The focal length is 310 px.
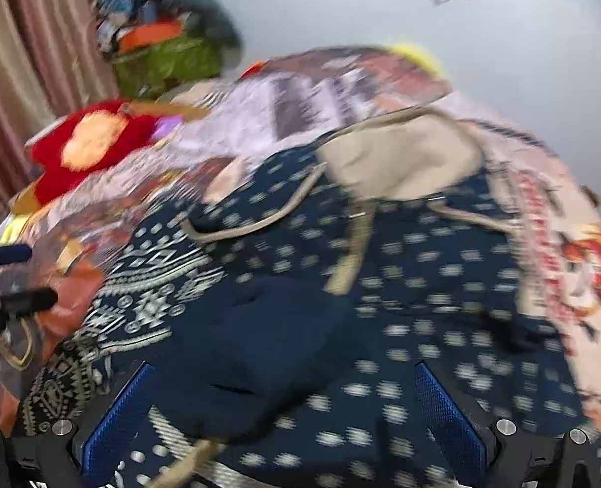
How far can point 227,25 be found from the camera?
4.037 ft

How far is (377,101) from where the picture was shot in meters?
0.478

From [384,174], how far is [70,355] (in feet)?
1.173

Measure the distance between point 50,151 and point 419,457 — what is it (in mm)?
737

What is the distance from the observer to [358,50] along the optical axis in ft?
1.903

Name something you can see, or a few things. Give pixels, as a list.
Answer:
- printed multicoloured cover [576, 246]

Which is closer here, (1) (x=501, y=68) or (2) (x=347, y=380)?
(2) (x=347, y=380)

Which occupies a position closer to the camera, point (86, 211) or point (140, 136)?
point (86, 211)

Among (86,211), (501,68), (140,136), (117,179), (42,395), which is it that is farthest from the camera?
(501,68)

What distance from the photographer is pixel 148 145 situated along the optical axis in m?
0.545

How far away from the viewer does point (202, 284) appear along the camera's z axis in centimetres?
29.5

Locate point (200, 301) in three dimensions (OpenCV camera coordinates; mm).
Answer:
(-96, 55, 278)

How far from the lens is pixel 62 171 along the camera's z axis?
1.418ft

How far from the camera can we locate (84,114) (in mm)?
498

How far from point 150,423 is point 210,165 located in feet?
1.049

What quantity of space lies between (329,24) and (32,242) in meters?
1.411

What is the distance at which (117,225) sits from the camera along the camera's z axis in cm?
32.9

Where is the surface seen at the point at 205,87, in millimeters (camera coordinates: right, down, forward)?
(-314, -544, 907)
